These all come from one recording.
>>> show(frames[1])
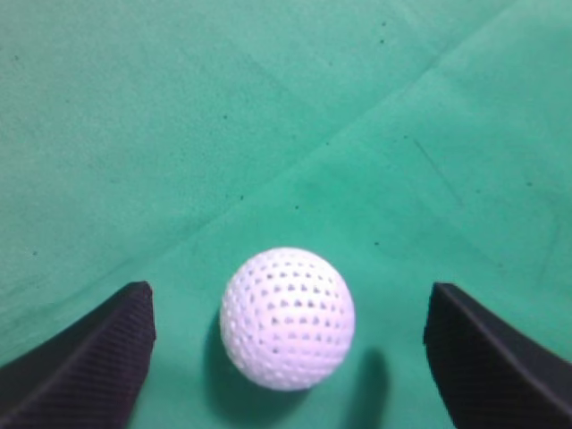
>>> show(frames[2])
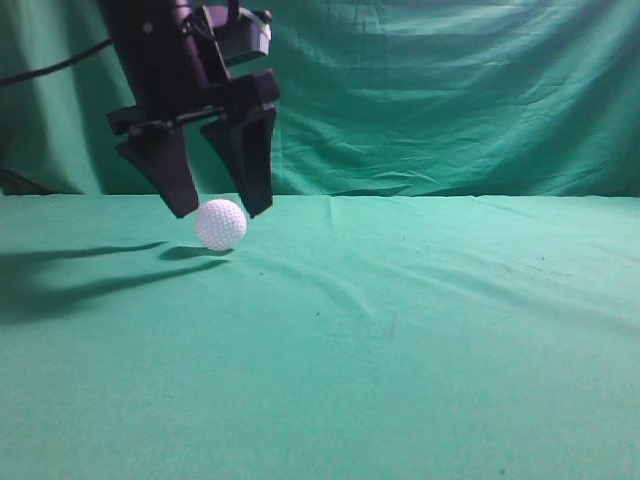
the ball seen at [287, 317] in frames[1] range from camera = 114mm.
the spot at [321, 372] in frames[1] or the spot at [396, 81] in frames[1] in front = The spot at [321, 372] in frames[1].
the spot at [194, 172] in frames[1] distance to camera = 152mm.
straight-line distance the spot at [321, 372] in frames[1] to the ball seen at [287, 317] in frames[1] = 19mm.
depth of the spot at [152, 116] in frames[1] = 151mm.
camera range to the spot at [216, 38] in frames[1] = 153mm.
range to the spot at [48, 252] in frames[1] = 147mm.
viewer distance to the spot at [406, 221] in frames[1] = 161mm.
